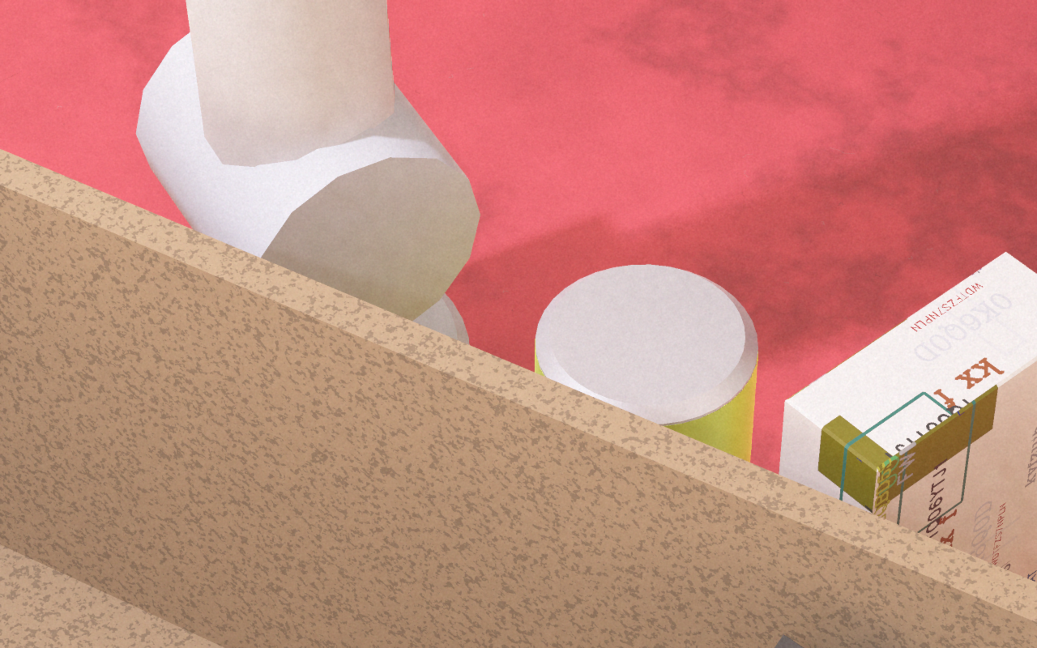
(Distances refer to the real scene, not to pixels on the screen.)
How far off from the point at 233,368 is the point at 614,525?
125 millimetres

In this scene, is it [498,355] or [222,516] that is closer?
[222,516]

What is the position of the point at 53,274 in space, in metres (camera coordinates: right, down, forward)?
(-0.136, -0.015, 1.158)

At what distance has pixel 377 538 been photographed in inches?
45.63

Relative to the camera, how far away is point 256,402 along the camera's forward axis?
1147 mm

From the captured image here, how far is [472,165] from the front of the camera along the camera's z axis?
1398 millimetres

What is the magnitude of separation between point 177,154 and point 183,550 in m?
0.122

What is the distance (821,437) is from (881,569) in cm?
4.8

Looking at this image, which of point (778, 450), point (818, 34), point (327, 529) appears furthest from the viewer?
point (818, 34)

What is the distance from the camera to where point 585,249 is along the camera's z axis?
1.369m

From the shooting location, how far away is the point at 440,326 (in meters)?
1.294

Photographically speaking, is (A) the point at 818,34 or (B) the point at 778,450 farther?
(A) the point at 818,34

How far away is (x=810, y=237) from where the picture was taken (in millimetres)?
1374

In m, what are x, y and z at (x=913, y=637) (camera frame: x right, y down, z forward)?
(0.106, 0.084, 1.061)

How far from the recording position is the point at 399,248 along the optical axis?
121.2 cm

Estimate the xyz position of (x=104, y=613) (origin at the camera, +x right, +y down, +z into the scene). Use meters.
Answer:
(-0.130, 0.091, 1.249)

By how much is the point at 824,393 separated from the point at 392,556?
0.150m

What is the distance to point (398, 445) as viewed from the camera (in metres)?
1.125

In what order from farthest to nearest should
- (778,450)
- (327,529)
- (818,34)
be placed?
(818,34)
(778,450)
(327,529)

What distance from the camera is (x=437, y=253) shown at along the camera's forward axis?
1222 millimetres

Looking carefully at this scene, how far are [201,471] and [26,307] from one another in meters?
0.071

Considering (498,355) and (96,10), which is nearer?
(498,355)

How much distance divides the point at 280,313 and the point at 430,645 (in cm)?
12.6
